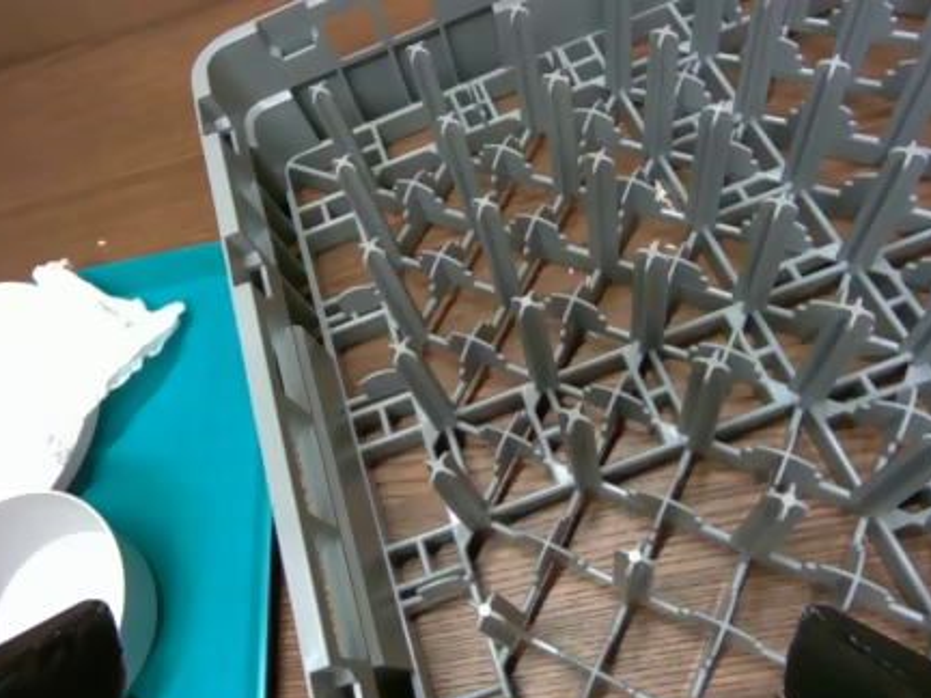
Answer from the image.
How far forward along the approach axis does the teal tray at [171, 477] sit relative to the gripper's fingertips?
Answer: 25.2cm forward.
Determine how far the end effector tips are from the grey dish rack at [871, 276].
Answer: About 31.9cm straight-line.
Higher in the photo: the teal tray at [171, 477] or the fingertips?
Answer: The teal tray at [171, 477] is higher in the photo.
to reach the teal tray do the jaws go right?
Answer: no
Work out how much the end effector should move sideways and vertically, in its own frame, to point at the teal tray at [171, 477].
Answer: It's 15.4cm left and 13.3cm down in the gripper's frame.
